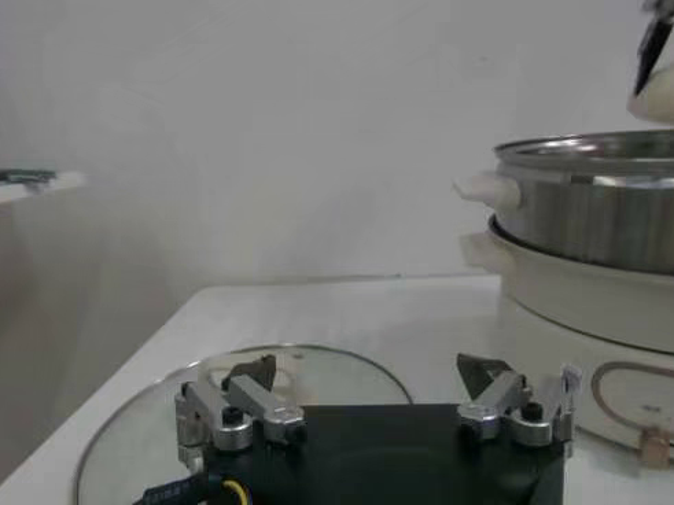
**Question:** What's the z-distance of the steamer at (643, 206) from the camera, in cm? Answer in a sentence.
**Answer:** Along the camera's viewing axis, the steamer at (643, 206) is 28.3cm out.

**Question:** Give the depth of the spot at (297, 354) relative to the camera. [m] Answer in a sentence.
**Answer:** Along the camera's viewing axis, the spot at (297, 354) is 0.516m out.

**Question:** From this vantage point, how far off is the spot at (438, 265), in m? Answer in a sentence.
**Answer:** Looking through the camera, the spot at (438, 265) is about 0.738m away.

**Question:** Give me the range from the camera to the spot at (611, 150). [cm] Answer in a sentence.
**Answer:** The range from the camera to the spot at (611, 150) is 49.0cm.

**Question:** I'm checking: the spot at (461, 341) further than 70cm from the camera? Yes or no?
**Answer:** no

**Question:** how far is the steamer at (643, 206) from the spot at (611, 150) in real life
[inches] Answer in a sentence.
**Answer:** The Euclidean distance from the spot at (611, 150) to the steamer at (643, 206) measures 9.8in.

